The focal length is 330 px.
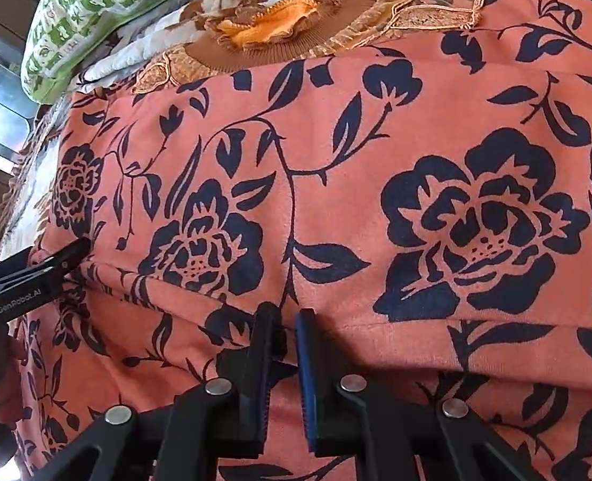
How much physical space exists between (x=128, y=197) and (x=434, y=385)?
19.4cm

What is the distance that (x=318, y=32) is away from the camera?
6.82 inches

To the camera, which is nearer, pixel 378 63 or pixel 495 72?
pixel 495 72

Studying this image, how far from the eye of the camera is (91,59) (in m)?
0.40

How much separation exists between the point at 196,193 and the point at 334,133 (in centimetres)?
7.6

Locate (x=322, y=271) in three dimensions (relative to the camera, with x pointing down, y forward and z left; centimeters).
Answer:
(1.1, 11.7, -1.0)

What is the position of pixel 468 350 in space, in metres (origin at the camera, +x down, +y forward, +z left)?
(0.033, 0.084, -0.052)

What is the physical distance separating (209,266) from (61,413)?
15.5 cm

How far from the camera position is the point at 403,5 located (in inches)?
6.02

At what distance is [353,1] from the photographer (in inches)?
6.68

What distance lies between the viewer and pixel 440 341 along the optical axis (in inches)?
3.53

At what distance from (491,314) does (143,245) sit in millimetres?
168

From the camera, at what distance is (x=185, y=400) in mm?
71

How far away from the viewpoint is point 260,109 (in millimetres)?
158

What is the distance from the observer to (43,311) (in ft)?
0.69

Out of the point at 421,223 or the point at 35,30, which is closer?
the point at 421,223

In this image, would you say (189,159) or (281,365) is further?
(189,159)

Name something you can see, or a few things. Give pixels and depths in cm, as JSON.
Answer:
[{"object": "brown knitted collar", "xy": [269, 19], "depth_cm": 20.5}]
